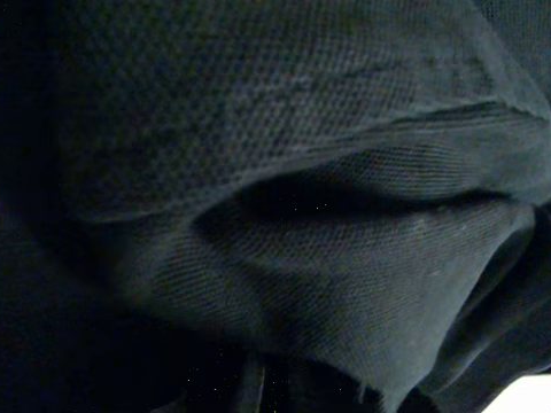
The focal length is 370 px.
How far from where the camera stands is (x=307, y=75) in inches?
2.04

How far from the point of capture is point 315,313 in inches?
2.80

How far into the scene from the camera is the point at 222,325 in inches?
2.70

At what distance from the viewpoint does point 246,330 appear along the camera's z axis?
0.070m

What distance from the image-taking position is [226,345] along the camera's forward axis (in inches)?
2.83

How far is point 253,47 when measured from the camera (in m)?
0.050
